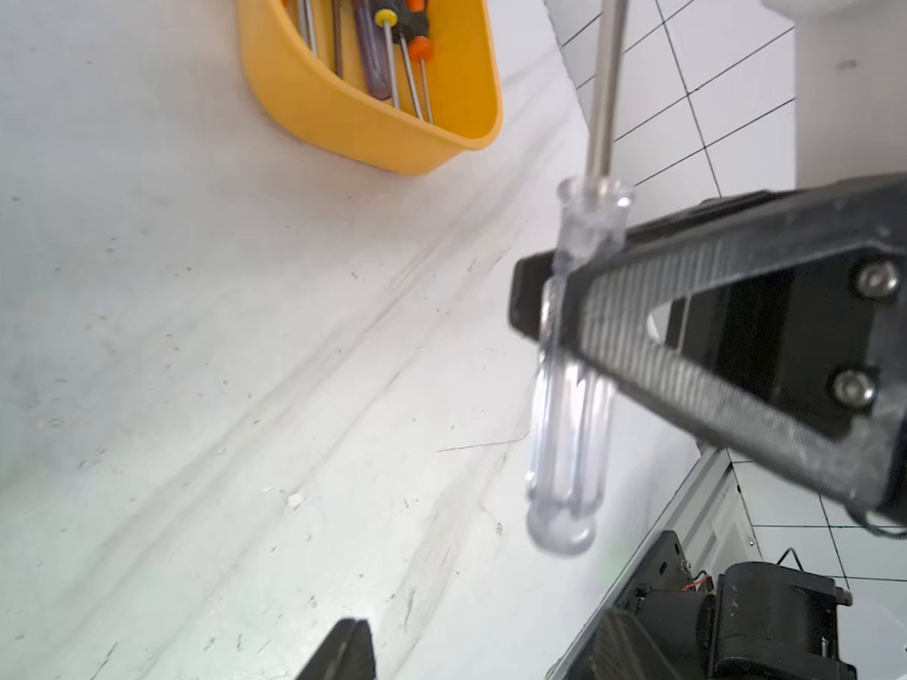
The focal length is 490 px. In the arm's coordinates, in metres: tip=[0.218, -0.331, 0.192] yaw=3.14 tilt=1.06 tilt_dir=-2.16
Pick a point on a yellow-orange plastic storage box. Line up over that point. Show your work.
Yellow-orange plastic storage box: at (369, 132)
Going straight down, the gripper lands at: (468, 632)
Offset right in the picture ≈ 0.045 m, after correcting for the viewing angle (in raw pixels, the point is left of the landing spot)
Offset up in the picture ≈ 0.225 m
Picture right, in the arm's axes = (cos(yaw), sin(yaw)) = (cos(3.14), sin(3.14)) = (-1.000, 0.002)
Picture up, in the arm's axes = (-sin(yaw), cos(yaw)) = (-0.002, -1.000)
Move = offset right × picture right + offset up × picture up = 0.045 × (-1.000, 0.002) + 0.225 × (-0.002, -1.000) = (-0.045, -0.225) m
New position = tip + move = (0.218, -0.331) + (-0.045, -0.225) = (0.173, -0.556) m
Distance to move = √((-0.045)² + (-0.225)²) = 0.229 m
Lined up to begin with (within 0.02 m)? 0.229 ≥ 0.02, so no
